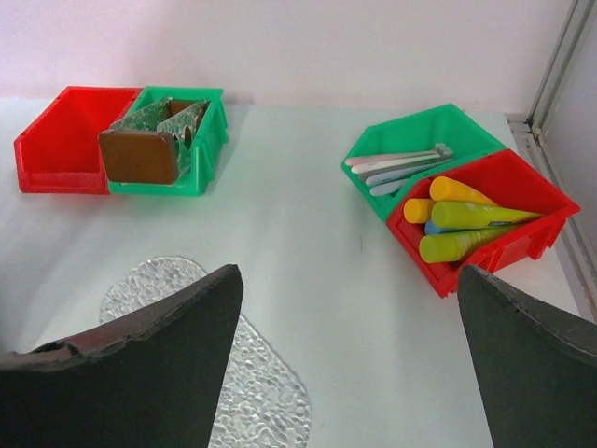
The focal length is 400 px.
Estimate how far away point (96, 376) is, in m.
0.066
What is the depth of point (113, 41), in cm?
65.8
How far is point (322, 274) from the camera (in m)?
0.474
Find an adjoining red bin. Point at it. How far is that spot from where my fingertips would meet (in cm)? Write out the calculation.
Where the fingertips would meet: pixel (347, 272), depth ≈ 14.9 cm
Adjoining red bin: pixel (498, 175), depth ≈ 50.4 cm
Ahead = object depth - fingertip depth = 50.4 - 14.9 = 35.5 cm
Right of the fingertips ≈ 18.9 cm
Down from the fingertips ≈ -8.1 cm
Total distance = √(ahead² + right² + down²) = √(35.5² + 18.9² + (-8.1)²) = 41.0 cm
